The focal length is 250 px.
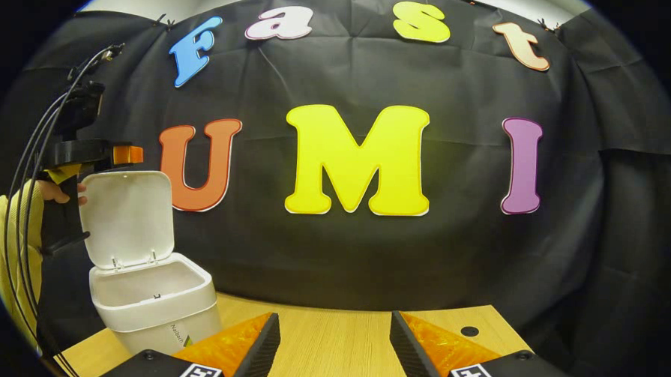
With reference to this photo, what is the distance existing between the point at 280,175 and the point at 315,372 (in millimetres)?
577

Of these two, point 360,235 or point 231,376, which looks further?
point 360,235

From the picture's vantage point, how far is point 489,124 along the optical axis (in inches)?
22.76

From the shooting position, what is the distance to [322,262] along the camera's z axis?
636mm

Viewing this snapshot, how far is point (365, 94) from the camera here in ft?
2.03

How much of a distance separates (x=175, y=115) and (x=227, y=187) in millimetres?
403

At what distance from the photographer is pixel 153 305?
8.91 inches

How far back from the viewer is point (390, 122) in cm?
60.6

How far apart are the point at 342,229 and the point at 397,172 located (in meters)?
0.23

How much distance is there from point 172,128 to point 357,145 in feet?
2.17

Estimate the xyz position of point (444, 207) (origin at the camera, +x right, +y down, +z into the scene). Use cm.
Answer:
(29.4, 5.4, 59.1)

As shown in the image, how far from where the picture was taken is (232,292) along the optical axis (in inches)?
26.94

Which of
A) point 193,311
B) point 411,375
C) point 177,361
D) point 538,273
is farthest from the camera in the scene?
point 538,273

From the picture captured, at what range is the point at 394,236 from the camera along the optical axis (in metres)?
0.61

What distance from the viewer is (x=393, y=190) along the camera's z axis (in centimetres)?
60.4

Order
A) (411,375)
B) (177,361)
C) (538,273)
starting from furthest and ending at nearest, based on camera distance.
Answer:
(538,273)
(411,375)
(177,361)

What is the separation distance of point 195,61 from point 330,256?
3.206 feet

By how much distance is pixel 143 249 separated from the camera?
368mm

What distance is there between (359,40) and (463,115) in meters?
0.42

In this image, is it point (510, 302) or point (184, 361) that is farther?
point (510, 302)

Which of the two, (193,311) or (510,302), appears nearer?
(193,311)

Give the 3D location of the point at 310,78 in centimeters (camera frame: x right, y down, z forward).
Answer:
(-7.3, -37.2, 63.7)

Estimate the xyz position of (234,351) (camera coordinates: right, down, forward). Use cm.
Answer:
(-5.1, 8.8, 8.2)
